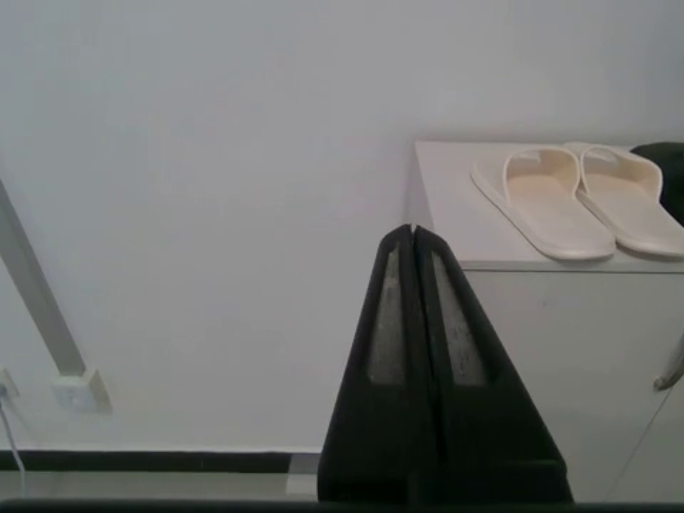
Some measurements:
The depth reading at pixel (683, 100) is 51.7 cm.
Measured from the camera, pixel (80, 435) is 84.1 cm away.
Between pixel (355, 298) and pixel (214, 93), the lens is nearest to pixel (214, 93).
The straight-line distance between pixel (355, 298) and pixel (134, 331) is 33.3 cm.
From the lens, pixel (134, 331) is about 70.5 cm away.
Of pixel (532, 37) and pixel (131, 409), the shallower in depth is pixel (532, 37).
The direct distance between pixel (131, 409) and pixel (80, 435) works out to 12.8 cm.
